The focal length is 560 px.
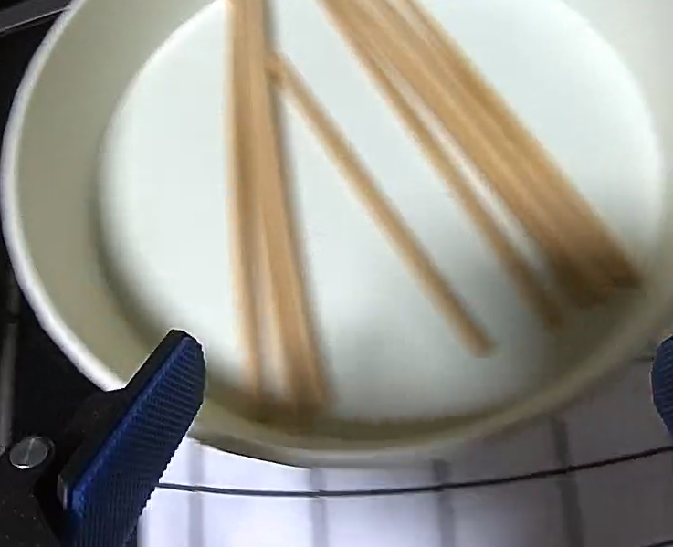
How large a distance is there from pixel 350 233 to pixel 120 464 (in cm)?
15.2

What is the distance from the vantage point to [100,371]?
15.1 cm

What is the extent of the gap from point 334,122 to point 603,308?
0.452ft

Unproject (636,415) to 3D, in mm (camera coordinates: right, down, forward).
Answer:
(115, 61, 195)

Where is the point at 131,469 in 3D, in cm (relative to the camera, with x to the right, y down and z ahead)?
(-3.5, 3.3, 8.6)

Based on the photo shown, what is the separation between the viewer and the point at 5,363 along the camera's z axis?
0.246 metres

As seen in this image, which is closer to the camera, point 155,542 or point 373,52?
point 155,542

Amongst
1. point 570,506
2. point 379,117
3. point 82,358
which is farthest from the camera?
point 379,117

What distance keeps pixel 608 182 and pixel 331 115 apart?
0.125 metres

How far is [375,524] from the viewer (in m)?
0.196

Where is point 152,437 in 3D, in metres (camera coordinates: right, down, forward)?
(-0.033, 0.030, 0.093)

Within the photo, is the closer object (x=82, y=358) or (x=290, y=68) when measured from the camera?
(x=82, y=358)

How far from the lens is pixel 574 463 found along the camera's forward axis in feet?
0.634

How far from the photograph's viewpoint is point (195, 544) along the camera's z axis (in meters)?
0.193

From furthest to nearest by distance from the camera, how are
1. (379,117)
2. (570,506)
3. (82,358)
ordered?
(379,117) > (570,506) > (82,358)

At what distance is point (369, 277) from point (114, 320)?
0.337 ft

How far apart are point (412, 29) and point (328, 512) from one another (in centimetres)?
22.1

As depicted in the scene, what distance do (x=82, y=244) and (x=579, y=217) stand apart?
206 mm

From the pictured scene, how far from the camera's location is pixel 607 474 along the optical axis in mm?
189

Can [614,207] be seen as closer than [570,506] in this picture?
No

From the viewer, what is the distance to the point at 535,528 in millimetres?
186

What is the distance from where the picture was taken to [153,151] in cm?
25.2

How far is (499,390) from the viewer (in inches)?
7.40
